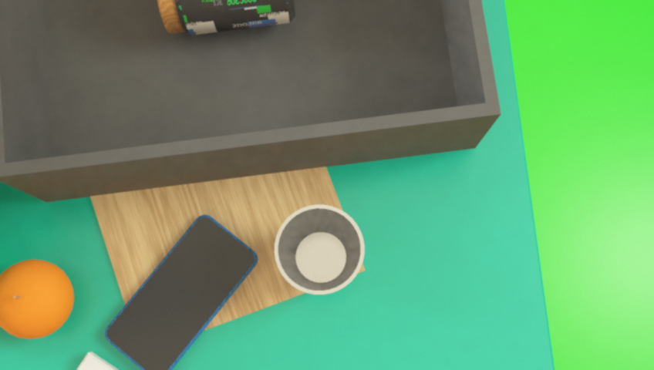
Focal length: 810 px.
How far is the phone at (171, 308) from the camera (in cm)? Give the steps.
Actual span ≈ 14.2 cm
Edge pixels: (130, 359), (233, 234)
Span in the image = √((233 − 130)² + (359 − 234)²) = 162 px
Depth = focal length × actual span / span in the image = 810 × 14.2 / 162 = 71.0 cm
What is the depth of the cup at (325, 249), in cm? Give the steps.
Actual span ≈ 7.3 cm
Edge pixels: (274, 249), (363, 249)
Span in the image = 363 − 274 = 89 px
Depth = focal length × actual span / span in the image = 810 × 7.3 / 89 = 66.4 cm
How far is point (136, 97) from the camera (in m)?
0.763
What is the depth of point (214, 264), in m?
0.727
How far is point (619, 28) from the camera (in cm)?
171.1
